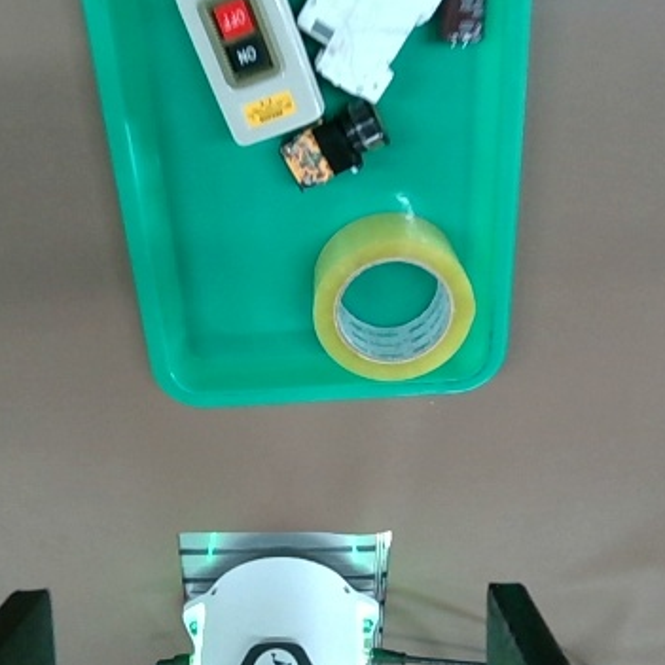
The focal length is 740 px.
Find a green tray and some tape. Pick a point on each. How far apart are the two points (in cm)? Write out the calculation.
Green tray: at (224, 233), depth ≈ 52.4 cm
Tape: at (383, 353), depth ≈ 53.4 cm
Difference in the image plane ≈ 14.3 cm
Depth difference = 53.4 − 52.4 = 1.0 cm
Total distance = √(difference in the image plane² + depth difference²) = √(14.3² + 1.0²) = 14.3 cm
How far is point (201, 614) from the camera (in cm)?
68.4
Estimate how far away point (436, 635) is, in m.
0.741
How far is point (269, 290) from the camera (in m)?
0.548
